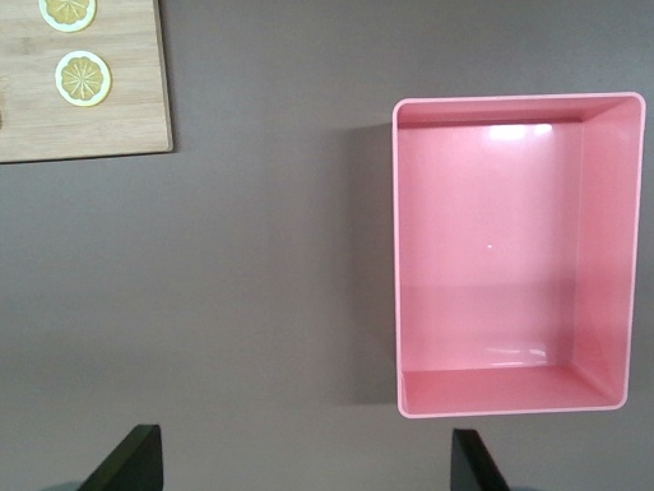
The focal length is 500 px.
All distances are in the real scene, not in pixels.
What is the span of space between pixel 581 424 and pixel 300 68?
55.6 cm

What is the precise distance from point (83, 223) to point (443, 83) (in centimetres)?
44.7

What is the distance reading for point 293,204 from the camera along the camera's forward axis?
1.900 ft

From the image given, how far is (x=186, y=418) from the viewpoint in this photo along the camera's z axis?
0.618 metres

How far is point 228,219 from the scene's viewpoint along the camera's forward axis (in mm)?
583

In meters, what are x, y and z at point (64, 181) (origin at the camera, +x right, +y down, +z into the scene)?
(-0.304, -0.074, 0.581)

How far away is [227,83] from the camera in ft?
1.845

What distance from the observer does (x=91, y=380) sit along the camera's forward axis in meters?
0.614

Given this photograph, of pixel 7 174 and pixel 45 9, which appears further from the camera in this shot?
pixel 7 174

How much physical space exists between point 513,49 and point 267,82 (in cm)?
27.9

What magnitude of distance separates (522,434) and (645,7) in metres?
0.522

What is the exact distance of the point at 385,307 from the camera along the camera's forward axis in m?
0.593

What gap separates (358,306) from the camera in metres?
0.594

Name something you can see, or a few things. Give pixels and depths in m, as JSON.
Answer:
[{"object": "bin", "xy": [513, 392], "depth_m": 0.539}]

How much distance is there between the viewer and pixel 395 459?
0.620 meters

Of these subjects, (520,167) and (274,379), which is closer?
(520,167)

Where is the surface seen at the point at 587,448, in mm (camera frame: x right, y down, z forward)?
(334, 261, 611)

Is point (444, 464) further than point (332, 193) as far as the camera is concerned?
Yes
